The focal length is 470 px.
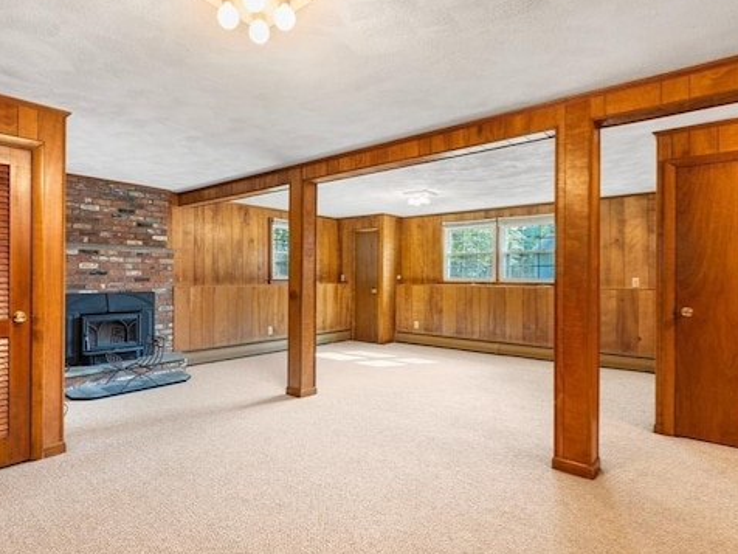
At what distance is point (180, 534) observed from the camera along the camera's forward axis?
2167 mm

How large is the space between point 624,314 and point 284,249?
5203 millimetres

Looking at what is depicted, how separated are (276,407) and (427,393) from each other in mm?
1625

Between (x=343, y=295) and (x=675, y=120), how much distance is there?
6287 mm

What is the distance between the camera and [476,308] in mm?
7958

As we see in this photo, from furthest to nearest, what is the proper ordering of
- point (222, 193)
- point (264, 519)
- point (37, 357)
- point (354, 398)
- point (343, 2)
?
1. point (222, 193)
2. point (354, 398)
3. point (37, 357)
4. point (264, 519)
5. point (343, 2)

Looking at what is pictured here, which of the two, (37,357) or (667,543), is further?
(37,357)

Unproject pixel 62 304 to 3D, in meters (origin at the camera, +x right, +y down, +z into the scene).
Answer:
(-2.13, 0.19, 3.13)

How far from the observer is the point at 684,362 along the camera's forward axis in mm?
3806

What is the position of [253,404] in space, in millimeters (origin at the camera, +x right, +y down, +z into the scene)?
(-1111, 1216, 4435)

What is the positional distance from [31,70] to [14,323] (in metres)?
1.55

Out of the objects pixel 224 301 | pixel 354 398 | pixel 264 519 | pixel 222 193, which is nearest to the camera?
pixel 264 519

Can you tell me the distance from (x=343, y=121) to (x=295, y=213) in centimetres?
147

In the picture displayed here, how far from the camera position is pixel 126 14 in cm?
200

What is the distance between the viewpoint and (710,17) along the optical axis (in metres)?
2.19

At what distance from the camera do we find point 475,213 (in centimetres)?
808

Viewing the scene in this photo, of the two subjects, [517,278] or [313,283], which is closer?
[313,283]

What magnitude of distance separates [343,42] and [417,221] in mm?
6571

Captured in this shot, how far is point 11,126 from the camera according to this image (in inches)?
113

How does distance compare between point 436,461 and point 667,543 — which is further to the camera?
point 436,461

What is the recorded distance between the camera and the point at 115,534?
2145 mm

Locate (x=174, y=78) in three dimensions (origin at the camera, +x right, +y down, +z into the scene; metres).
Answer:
(-1.13, -1.15, 2.68)

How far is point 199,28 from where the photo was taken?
7.06ft
